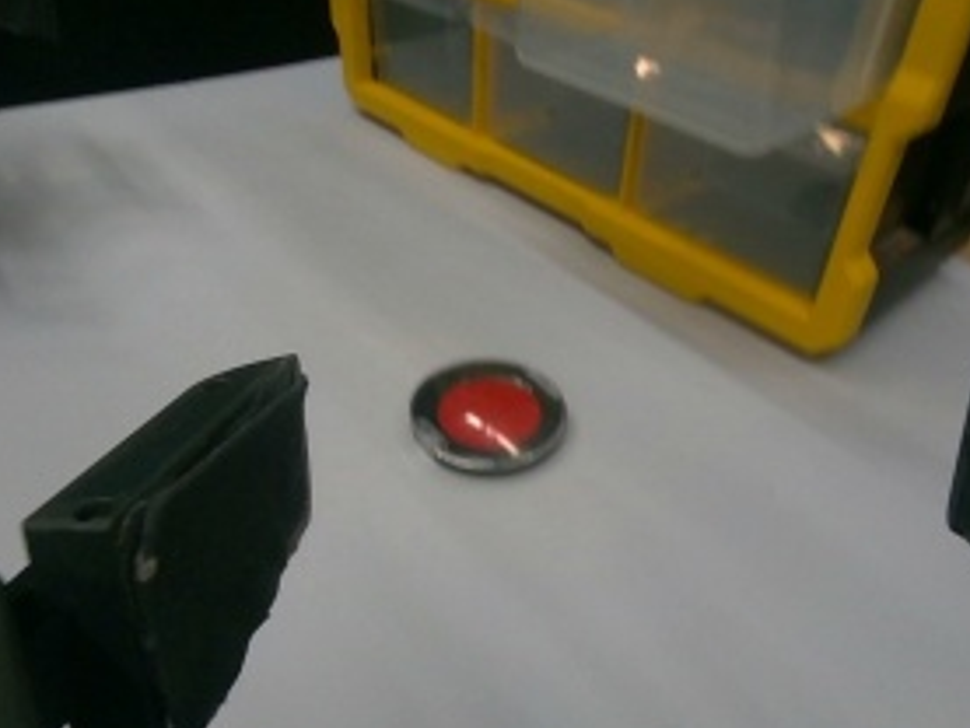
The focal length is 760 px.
| the red disc at column 488, row 414 depth from viewpoint (cm) | 30 |
| the red disc at column 488, row 414 width (cm) | 4 |
